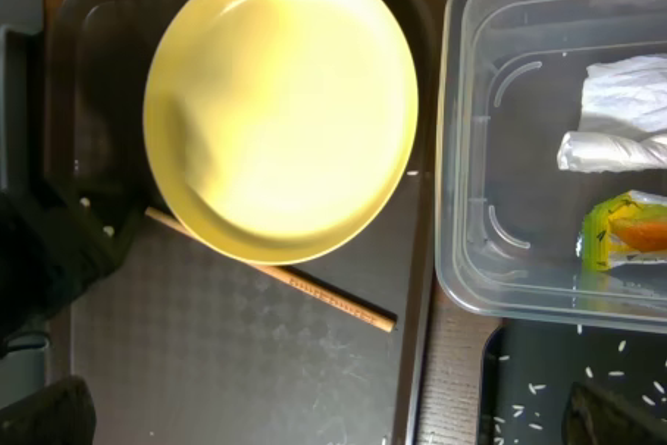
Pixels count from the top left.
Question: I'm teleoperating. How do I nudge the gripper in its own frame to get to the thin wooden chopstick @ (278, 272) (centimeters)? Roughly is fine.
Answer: 3 centimeters left, then 8 centimeters down, then 21 centimeters forward

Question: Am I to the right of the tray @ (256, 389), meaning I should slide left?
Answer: yes

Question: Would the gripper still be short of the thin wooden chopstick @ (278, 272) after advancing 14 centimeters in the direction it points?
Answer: yes

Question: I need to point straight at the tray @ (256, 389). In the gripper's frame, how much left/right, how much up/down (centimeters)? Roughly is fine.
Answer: 5 centimeters left, then 16 centimeters down

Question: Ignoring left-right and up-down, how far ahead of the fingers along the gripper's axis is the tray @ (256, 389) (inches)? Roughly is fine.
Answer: approx. 8 inches

